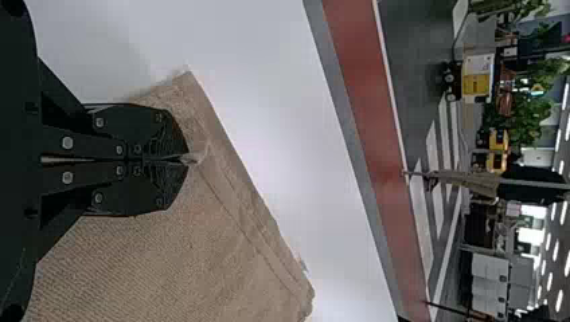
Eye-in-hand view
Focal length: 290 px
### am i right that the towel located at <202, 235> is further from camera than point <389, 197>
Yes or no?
no

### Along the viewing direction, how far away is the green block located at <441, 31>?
This image doesn't seem to have a green block in it.

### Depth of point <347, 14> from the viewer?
2.18 m

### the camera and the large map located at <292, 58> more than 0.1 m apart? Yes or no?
I'd need a view that shows the large map, and this one doesn't.

